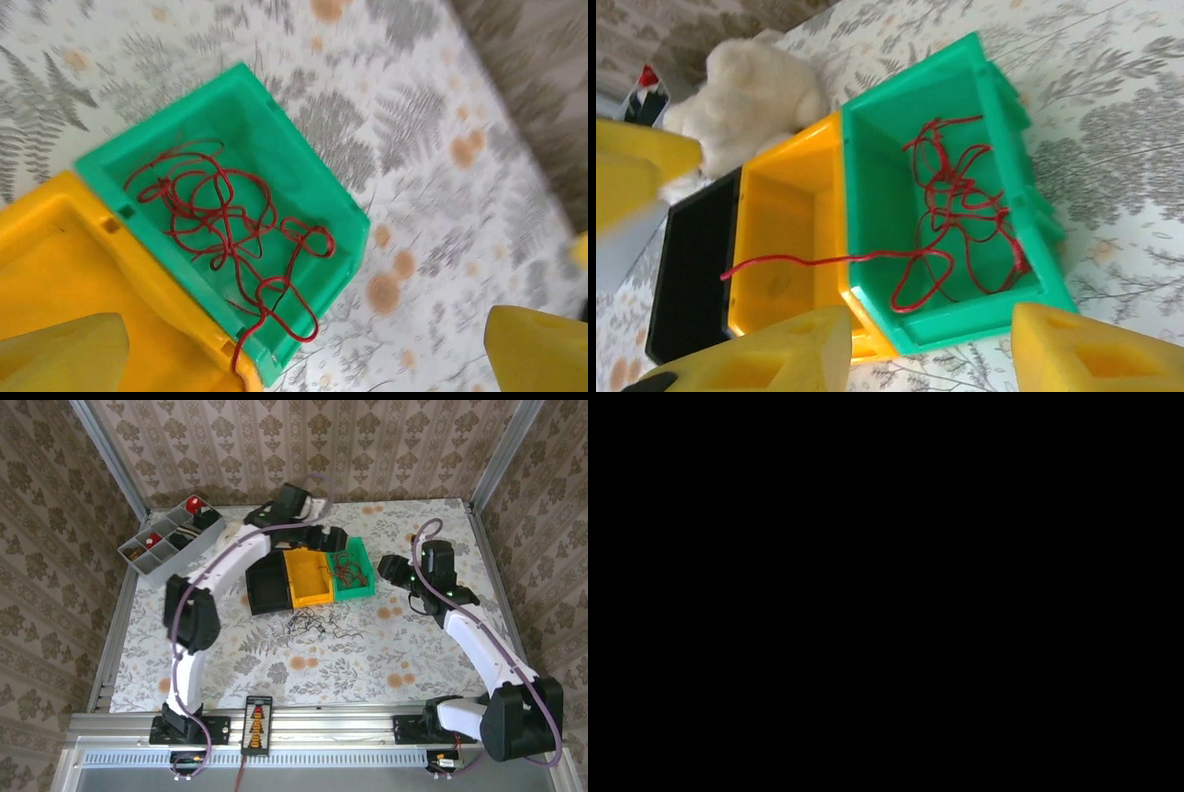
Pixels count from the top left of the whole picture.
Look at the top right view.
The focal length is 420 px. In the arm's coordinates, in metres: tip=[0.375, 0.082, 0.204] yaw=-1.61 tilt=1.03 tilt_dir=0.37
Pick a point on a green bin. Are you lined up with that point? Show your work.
Green bin: at (880, 198)
Spot straight below the gripper: (1113, 350)
Gap right in the image ~ -0.131 m
Gap up in the image ~ 0.108 m
Image right, in the arm's axes = (cos(yaw), sin(yaw)) = (cos(-1.61), sin(-1.61)) = (-0.039, -0.999)
Image up, in the arm's axes = (-sin(yaw), cos(yaw)) = (0.999, -0.039)
Move = gap right * image right + gap up * image up = -0.131 * (-0.039, -0.999) + 0.108 * (0.999, -0.039) = (0.113, 0.127) m
Goal = tip + move = (0.375, 0.082) + (0.113, 0.127) = (0.488, 0.209) m
Length of the move = sqrt(0.113**2 + 0.127**2) = 0.170 m
Lined up (within 0.02 m)? 0.170 >= 0.02, so no
